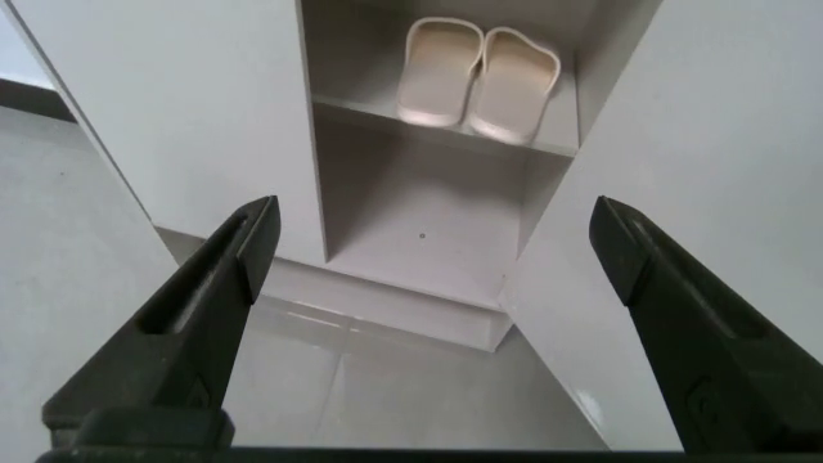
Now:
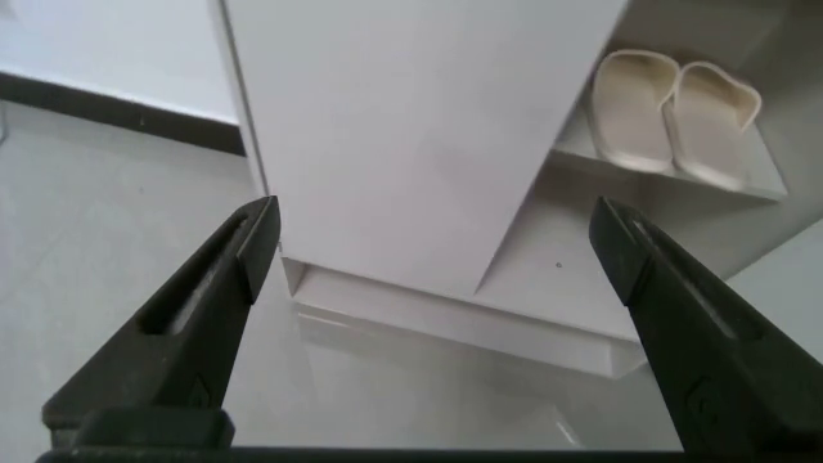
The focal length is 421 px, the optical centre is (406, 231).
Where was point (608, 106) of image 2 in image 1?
[419, 70]
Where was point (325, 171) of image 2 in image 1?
[143, 131]
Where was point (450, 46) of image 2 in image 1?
[175, 0]
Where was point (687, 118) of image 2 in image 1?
[492, 81]
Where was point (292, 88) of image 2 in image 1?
[77, 47]
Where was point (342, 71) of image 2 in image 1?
[106, 29]
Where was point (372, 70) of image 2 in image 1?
[127, 26]
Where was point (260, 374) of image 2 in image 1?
hidden
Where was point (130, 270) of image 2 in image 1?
[42, 243]
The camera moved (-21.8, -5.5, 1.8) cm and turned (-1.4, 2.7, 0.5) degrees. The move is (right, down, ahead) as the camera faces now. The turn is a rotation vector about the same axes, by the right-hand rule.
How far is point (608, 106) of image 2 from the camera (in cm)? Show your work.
Same point in image 1: (419, 70)
Lens distortion: small
Corrected for the turn = (419, 70) rotated by (1.4, -2.7, -0.5) degrees = (398, 58)
Disparity in x = 398 − 608 = -210 px
Pixels from centre = 398 − 406 = -8 px
Depth = (focal length × move right − pixels from centre × move ahead) ÷ disparity = (421 × (-21.8) − (-8) × 1.8) ÷ (-210) = (-9177.8 − (-14.4)) ÷ (-210) = -9163.4 ÷ (-210) = 43.6 cm
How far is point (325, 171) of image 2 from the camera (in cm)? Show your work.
Same point in image 1: (143, 131)
Lens distortion: small
Corrected for the turn = (143, 131) rotated by (1.4, -2.7, -0.5) degrees = (112, 119)
Disparity in x = 112 − 325 = -213 px
Pixels from centre = 112 − 406 = -294 px
Depth = (focal length × move right − pixels from centre × move ahead) ÷ disparity = (421 × (-21.8) − (-294) × 1.8) ÷ (-213) = (-9177.8 − (-529.2)) ÷ (-213) = -8648.6 ÷ (-213) = 40.6 cm
